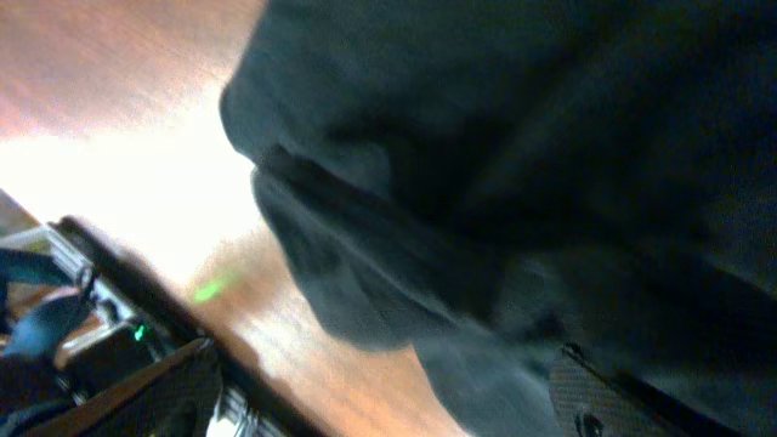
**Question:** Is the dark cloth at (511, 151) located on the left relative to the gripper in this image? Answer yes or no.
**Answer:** No

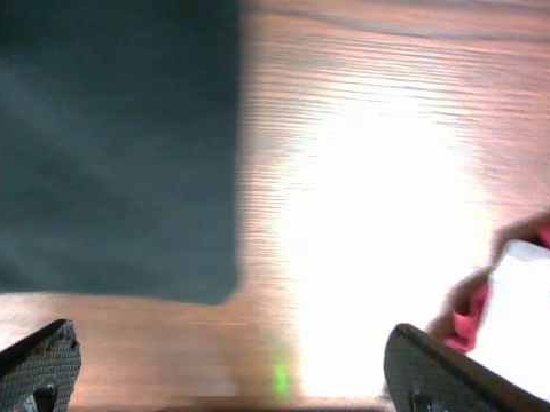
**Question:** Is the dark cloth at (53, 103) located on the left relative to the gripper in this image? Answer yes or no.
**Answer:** Yes

